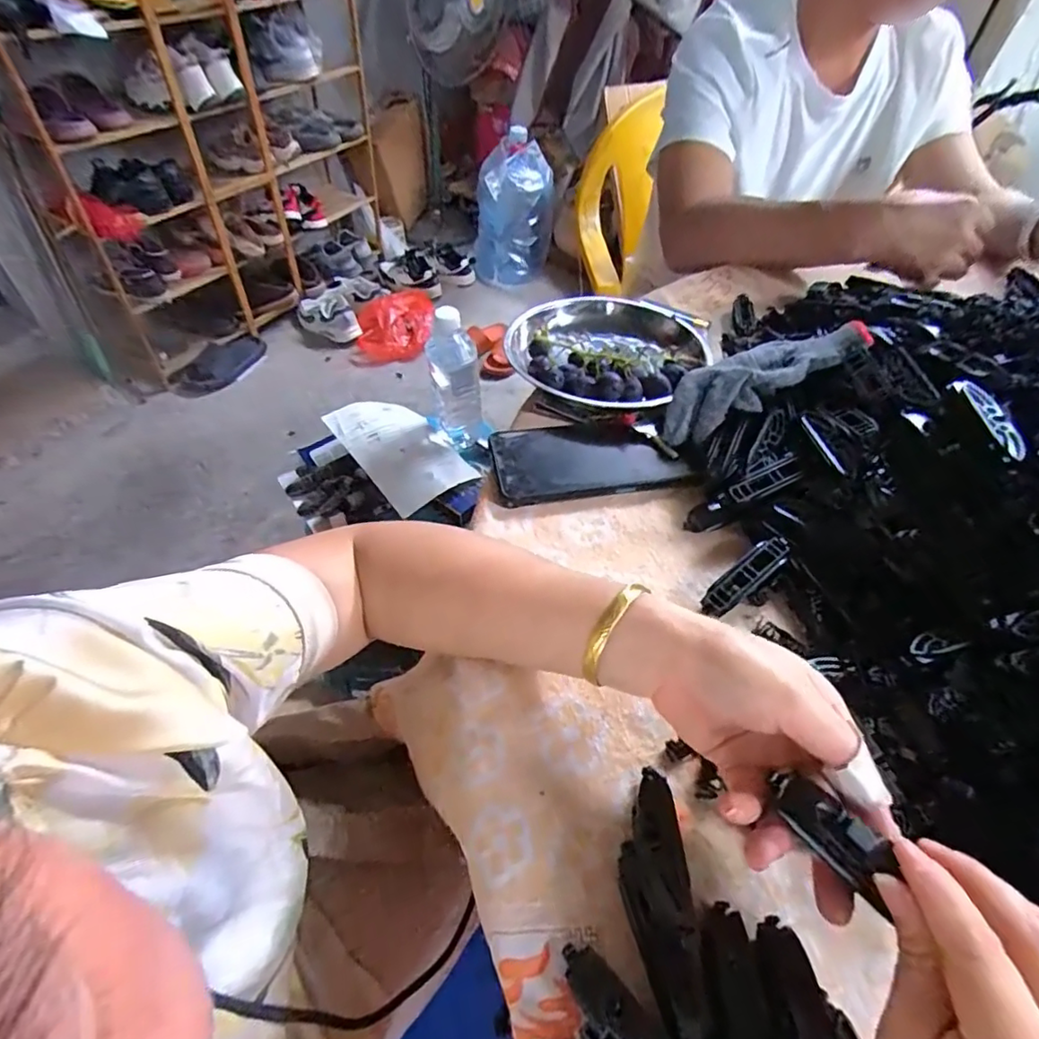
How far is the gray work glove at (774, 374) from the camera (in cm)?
45.7
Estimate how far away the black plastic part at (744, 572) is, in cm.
37.4
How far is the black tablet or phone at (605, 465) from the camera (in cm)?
45.6
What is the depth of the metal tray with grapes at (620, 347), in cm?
52.4
